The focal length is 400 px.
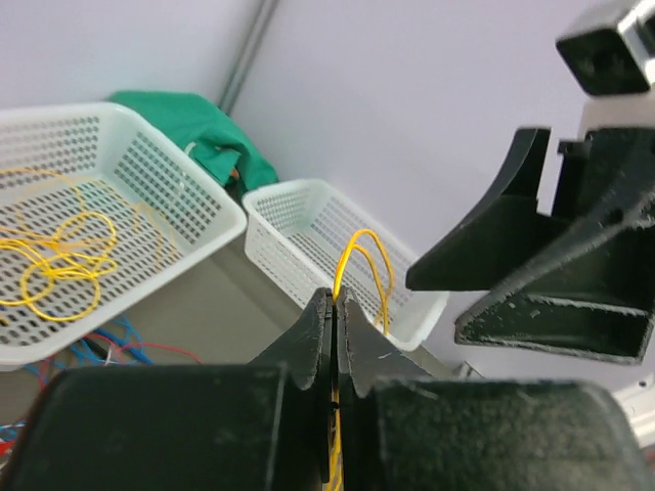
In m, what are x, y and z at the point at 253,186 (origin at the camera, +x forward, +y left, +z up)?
(0.767, 0.152, 0.114)

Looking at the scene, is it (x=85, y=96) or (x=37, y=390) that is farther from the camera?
(x=85, y=96)

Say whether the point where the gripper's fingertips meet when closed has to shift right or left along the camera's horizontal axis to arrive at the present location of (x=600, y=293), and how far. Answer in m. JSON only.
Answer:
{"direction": "right", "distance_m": 0.118}

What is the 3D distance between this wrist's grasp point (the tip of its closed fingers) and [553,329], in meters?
0.10

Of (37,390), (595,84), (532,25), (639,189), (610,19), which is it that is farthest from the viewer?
(532,25)

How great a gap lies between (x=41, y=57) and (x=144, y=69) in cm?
16.2

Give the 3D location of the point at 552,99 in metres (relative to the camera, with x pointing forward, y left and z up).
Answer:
(0.606, -0.336, 0.224)

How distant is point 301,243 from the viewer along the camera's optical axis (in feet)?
2.60

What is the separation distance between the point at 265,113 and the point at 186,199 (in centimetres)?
34.3

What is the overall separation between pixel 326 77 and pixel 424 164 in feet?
0.82

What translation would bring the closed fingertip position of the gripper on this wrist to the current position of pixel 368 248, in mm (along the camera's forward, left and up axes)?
(652, -71, 15)

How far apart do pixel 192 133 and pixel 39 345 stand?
0.43 meters

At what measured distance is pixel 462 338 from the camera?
0.17 m

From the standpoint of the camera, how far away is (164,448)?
3.0 cm

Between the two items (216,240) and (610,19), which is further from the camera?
(216,240)

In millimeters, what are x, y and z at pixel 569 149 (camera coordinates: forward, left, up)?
(233, -139, 57)

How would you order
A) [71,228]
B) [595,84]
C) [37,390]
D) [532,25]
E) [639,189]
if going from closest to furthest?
[639,189] < [595,84] < [37,390] < [71,228] < [532,25]

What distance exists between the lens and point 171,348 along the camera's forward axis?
1.579ft

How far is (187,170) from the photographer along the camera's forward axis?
57.5 centimetres

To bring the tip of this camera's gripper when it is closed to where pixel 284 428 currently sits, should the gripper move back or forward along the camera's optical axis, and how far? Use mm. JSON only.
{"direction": "back", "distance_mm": 111}

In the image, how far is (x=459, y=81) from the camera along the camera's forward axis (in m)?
0.66

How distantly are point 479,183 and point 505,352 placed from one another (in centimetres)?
31.5

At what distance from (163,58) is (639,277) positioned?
754 millimetres

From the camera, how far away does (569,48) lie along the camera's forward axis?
211 millimetres

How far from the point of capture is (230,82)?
840mm

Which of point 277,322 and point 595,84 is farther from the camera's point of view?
point 277,322

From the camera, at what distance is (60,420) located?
3.2cm
